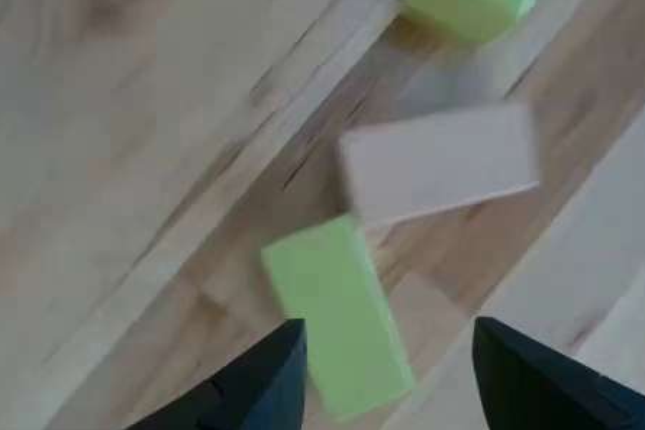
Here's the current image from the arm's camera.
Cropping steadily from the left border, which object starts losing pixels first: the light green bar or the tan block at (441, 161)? The light green bar
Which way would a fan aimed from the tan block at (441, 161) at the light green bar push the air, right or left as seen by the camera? Left
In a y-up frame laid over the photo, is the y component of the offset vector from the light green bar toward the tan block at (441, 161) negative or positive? Positive
